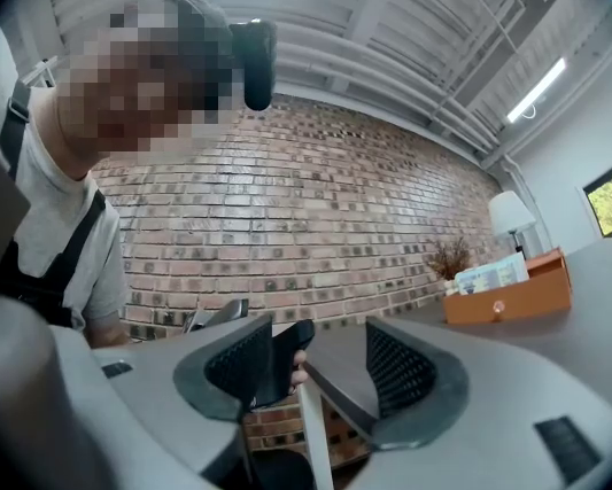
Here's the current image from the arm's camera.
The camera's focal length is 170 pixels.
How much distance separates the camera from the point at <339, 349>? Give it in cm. Roughly 26.9 cm from the viewpoint.
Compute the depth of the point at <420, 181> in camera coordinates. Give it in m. About 1.046 m.
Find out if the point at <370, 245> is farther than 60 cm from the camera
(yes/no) Yes.
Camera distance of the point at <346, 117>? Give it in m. Around 1.095 m.
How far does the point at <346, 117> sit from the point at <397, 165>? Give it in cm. Around 53.9 cm.
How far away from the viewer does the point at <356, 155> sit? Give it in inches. 37.0 in, roughly.
